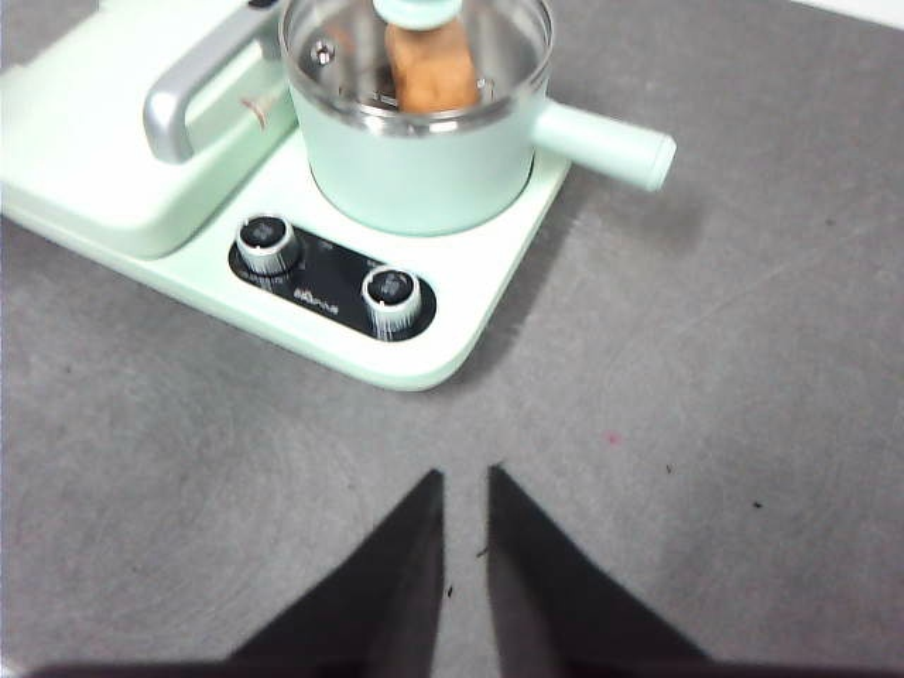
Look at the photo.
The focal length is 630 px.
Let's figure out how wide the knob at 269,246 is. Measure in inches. 1.3 inches
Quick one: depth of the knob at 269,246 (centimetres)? 36.8 centimetres
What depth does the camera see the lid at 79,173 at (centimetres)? 37.7 centimetres
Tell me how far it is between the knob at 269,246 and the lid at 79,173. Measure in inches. 4.8 inches
